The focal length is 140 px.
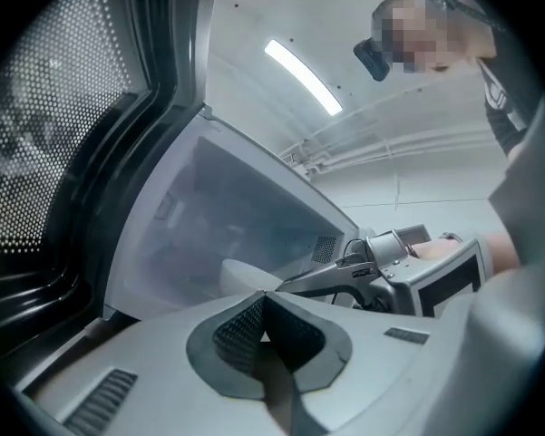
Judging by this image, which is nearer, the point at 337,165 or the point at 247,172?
the point at 247,172

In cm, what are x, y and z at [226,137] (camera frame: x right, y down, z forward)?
(-5.3, -9.4, 14.2)

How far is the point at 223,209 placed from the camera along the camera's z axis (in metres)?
0.396

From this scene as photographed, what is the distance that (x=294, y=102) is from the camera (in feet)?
6.904

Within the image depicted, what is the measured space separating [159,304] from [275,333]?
4.64 inches

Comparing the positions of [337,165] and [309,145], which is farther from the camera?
[309,145]

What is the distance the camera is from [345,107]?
1.833 m

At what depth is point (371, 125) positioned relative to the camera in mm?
1824

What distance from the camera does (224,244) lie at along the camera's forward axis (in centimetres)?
39.9

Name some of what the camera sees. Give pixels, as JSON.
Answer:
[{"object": "bowl", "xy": [242, 277]}]

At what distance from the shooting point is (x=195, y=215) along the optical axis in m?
0.357

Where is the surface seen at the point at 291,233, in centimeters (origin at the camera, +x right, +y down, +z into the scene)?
(5.3, 4.3, 37.5)

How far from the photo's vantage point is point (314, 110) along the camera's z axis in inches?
82.98

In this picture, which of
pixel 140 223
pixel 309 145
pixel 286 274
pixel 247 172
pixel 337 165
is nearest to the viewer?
pixel 140 223

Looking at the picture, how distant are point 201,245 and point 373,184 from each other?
262.3 cm

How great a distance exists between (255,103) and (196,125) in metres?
3.202

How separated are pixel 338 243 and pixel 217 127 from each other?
10.54 inches

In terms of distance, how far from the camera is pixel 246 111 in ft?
8.583
